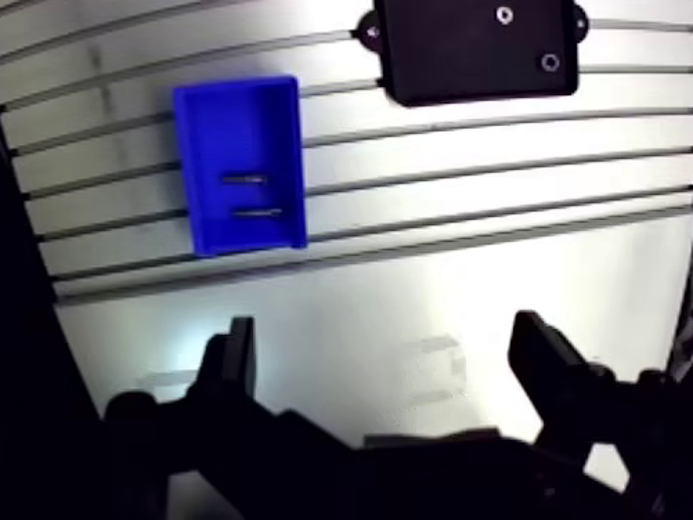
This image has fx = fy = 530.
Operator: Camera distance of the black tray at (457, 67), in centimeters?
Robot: 48.4 centimeters
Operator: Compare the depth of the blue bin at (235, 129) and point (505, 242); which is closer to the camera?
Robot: The blue bin at (235, 129)
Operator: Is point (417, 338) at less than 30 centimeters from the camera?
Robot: Nope
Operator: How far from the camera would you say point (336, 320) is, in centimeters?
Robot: 57.6 centimeters
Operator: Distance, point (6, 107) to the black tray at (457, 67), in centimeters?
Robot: 45.9 centimeters
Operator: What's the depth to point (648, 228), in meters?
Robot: 0.577 meters
